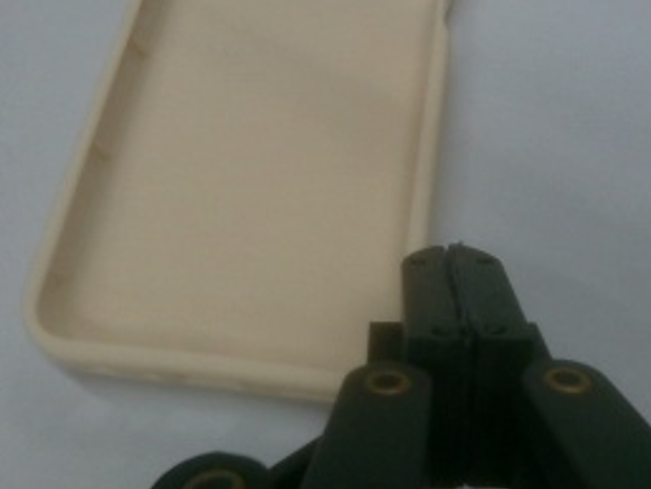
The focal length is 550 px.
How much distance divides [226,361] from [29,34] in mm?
118

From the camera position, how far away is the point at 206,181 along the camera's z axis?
130 mm

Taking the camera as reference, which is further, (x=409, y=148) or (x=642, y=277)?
(x=409, y=148)

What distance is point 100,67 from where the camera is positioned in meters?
0.158

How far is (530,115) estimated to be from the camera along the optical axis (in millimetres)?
131

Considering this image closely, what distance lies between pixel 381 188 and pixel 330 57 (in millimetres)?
46

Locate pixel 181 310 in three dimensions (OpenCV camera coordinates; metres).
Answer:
(-0.029, 0.013, 0.116)

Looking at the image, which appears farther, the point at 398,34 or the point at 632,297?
the point at 398,34

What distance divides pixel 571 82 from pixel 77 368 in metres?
0.133

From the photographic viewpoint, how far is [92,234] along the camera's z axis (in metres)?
0.129

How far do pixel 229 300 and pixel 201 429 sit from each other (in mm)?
26

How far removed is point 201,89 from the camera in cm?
14.9

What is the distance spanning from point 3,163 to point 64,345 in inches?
2.20

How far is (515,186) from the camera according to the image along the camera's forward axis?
4.89 inches

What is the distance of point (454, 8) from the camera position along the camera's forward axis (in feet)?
0.484

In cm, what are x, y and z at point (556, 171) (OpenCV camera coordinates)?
(5.4, -1.7, 12.4)

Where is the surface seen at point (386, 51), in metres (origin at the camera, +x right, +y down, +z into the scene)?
(0.017, -0.051, 0.145)

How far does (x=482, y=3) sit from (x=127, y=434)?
137 mm

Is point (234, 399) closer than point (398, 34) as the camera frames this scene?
Yes

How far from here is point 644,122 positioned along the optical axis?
125 millimetres

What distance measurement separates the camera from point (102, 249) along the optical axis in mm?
126
